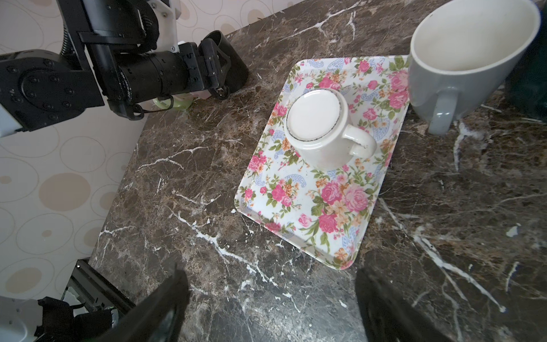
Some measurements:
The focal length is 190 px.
Operator: Compare the depth of the upright black mug near <237, 69> and the white mug near <318, 130>; which is closer to the camera? Tell me briefly.
Robot: Closer: the white mug
Operator: Which is the closer of the two, the floral tray near <310, 213> or the surface at <65, 145>? Tell me briefly.
Robot: The floral tray near <310, 213> is in front.
Operator: Which has the lower depth value, the surface at <180, 197> or the surface at <356, 149>? Tell me briefly.
Robot: Looks like the surface at <356, 149>.
Operator: Give me the range from the camera to the surface at <422, 258>. [centimeters] Tell me briefly.
Robot: Roughly 20.8cm.
Operator: Find the depth of the surface at <425, 216>. [centimeters] Tell me briefly.
Robot: Roughly 21.9cm.
